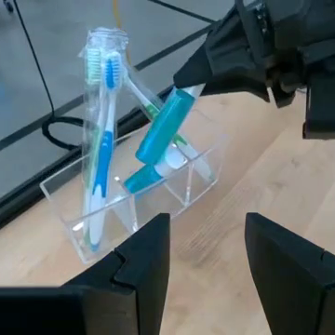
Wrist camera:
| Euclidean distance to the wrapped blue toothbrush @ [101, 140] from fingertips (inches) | 6.1 |
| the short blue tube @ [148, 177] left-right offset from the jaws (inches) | left 1.5 |
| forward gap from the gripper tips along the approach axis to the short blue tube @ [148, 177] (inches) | 6.3 |
